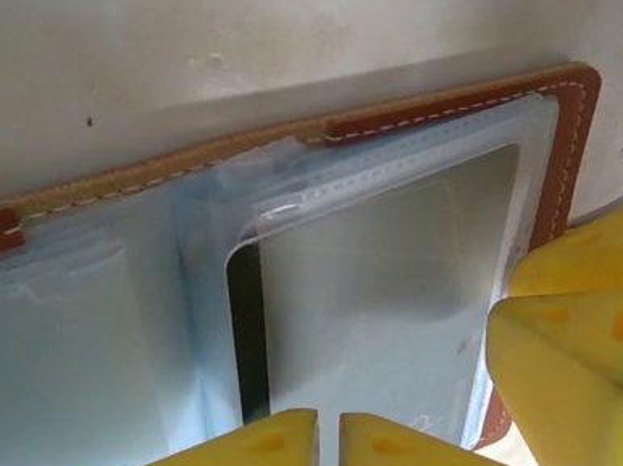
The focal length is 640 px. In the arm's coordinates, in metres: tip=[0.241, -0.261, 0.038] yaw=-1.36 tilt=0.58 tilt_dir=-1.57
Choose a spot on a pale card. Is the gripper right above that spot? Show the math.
Pale card: pixel (384, 286)
Spot straight below the gripper: (292, 392)
Gap right in the picture ~ 0.018 m
Gap up in the picture ~ 0.013 m
Picture right, in the arm's axes = (cos(yaw), sin(yaw)) = (cos(-1.36), sin(-1.36)) = (0.209, -0.978)
Picture up, in the arm's axes = (-sin(yaw), cos(yaw)) = (0.978, 0.209)
Move = gap right * picture right + gap up * picture up = 0.018 * (0.209, -0.978) + 0.013 * (0.978, 0.209) = (0.016, -0.015) m
Goal = tip + move = (0.241, -0.261) + (0.016, -0.015) = (0.257, -0.276) m
Length of the move = sqrt(0.016**2 + (-0.015)**2) = 0.022 m
Lined up (within 0.02 m)? 0.022 >= 0.02, so no
